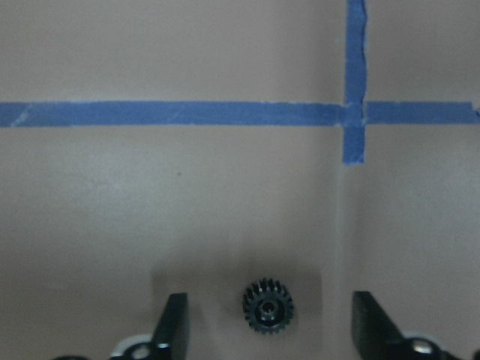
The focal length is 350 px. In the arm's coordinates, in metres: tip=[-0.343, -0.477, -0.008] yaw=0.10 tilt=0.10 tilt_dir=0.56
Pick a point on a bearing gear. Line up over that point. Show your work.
Bearing gear: pixel (267, 300)
Where the gripper would land: (269, 306)
Gap right in the image ≈ -0.001 m
Gap up in the image ≈ 0.005 m
Image right, in the arm's axes = (cos(yaw), sin(yaw)) = (cos(0.10), sin(0.10)) = (0.995, 0.100)
Image up, in the arm's axes = (-sin(yaw), cos(yaw)) = (-0.100, 0.995)
Move = gap right * image right + gap up * image up = -0.001 * (0.995, 0.100) + 0.005 * (-0.100, 0.995) = (-0.001, 0.005) m
New position = tip + move = (-0.343, -0.477) + (-0.001, 0.005) = (-0.344, -0.472) m
Distance to move = sqrt((-0.001)^2 + 0.005^2) = 0.005 m
Already lined up (within 0.02 m)? 0.005 < 0.02, so yes
